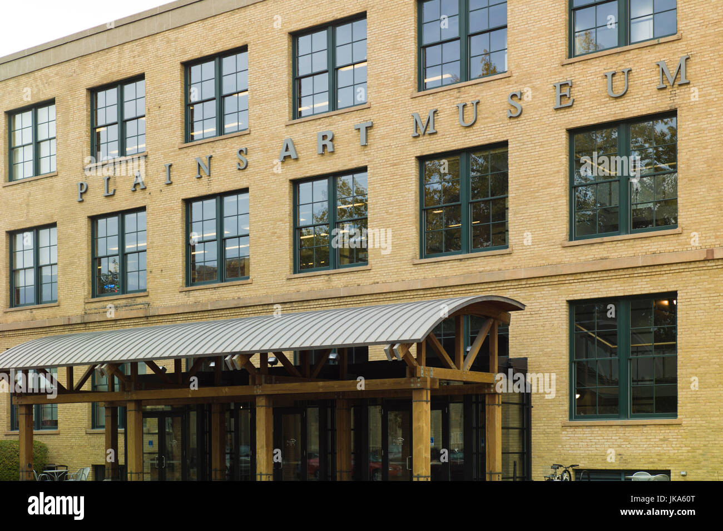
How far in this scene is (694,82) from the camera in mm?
17828

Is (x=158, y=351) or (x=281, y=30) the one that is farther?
(x=281, y=30)

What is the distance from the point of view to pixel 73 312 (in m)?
27.6

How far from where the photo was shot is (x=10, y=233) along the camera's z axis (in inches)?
1171

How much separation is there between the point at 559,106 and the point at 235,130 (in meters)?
9.57

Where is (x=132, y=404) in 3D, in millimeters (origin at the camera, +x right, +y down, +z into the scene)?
(-5188, 3144, 20062)

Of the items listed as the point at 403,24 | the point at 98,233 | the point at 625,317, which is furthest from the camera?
the point at 98,233

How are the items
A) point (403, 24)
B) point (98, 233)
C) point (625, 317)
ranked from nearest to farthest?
point (625, 317), point (403, 24), point (98, 233)

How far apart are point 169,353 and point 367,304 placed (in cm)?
530

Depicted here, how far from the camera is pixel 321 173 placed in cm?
2284

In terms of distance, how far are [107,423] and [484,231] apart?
11720 mm

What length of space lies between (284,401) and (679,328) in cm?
951

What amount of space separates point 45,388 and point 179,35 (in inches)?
427

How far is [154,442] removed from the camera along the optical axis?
25.7 m

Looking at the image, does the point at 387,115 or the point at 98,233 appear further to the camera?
the point at 98,233

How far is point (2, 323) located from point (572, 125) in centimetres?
1997

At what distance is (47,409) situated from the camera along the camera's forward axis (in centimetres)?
2825

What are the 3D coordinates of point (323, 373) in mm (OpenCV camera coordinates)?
(-897, 2541, 20891)

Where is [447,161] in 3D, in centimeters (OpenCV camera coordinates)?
(204, -247, 2106)

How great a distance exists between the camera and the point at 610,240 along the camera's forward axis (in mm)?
18484

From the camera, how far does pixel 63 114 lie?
28359mm

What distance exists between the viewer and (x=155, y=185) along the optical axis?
26.0m

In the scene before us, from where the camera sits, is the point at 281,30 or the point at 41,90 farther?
the point at 41,90
